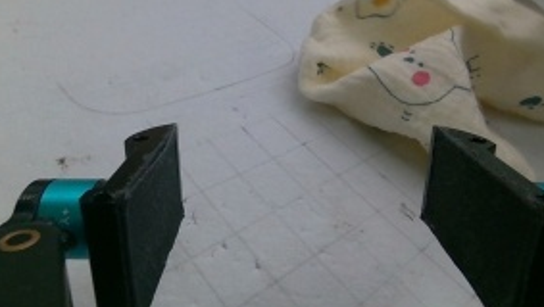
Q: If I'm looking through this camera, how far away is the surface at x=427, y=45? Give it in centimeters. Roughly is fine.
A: That's 20 cm.
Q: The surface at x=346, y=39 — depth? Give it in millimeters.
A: Estimated at 240 mm.
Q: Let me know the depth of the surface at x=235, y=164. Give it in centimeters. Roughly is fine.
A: I'd say 19 cm.
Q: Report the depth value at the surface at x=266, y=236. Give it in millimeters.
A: Close to 162 mm.
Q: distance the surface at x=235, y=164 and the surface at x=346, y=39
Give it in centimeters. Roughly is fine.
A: My estimate is 11 cm.
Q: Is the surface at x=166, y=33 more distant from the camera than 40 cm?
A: No.
